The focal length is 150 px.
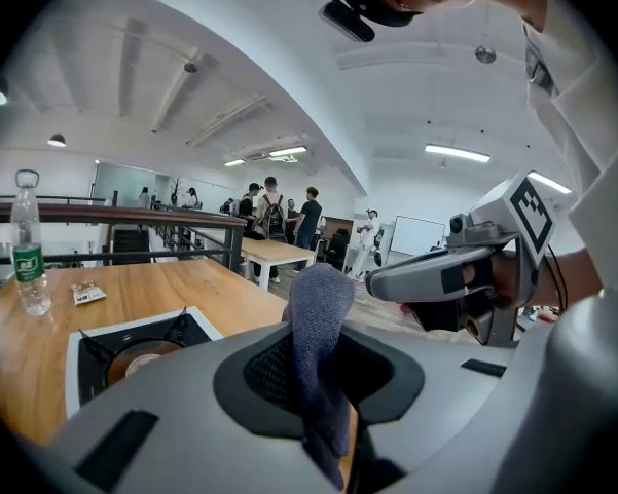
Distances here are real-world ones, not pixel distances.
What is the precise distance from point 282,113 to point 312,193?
73.03 inches

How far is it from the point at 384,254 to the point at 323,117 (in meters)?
3.267

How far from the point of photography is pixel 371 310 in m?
2.124

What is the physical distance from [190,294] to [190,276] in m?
0.151

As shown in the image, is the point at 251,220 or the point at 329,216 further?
the point at 329,216

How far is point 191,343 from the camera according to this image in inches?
7.24

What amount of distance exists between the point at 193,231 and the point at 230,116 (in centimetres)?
297.4

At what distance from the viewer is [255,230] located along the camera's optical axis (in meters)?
2.142

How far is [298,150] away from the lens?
336.7 centimetres

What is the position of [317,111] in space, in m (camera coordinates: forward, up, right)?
(1.336, 1.445, 0.084)

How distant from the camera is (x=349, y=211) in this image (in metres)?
4.132

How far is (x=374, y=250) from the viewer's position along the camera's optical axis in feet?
10.424

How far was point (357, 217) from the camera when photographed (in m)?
3.951

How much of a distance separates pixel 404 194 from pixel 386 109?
2.041 meters

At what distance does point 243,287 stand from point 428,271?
0.621 metres

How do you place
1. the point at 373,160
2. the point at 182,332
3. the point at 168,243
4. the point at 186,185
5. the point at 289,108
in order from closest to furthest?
the point at 182,332 → the point at 289,108 → the point at 168,243 → the point at 373,160 → the point at 186,185

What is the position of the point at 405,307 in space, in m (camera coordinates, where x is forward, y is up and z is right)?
(0.132, -0.060, 0.094)

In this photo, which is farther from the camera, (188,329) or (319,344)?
(188,329)

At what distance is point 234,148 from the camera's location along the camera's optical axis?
4.304m

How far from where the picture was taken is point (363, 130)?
255.4cm

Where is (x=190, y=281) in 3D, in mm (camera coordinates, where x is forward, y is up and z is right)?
(507, -135, -453)

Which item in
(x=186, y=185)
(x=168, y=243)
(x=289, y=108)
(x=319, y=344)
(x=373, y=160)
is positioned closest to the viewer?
(x=319, y=344)
